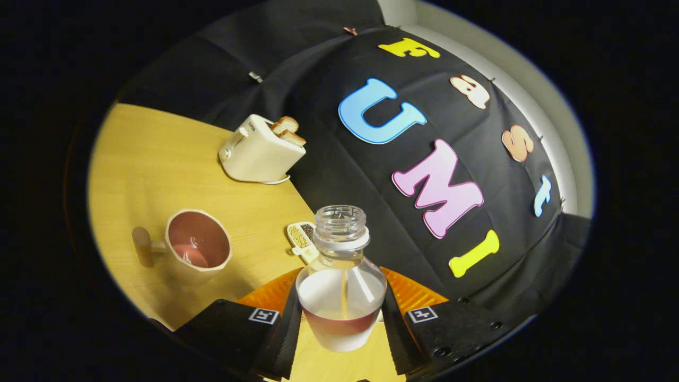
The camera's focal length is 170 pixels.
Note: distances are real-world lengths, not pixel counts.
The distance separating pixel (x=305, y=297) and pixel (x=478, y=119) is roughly 0.90 m.
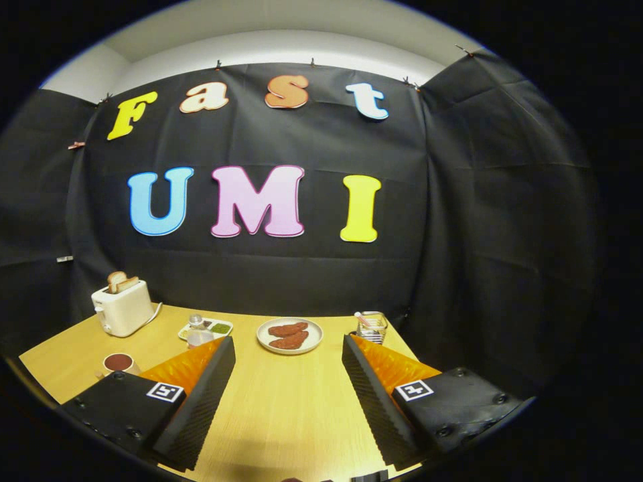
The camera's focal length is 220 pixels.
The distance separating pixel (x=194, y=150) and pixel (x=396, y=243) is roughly 0.93 m.
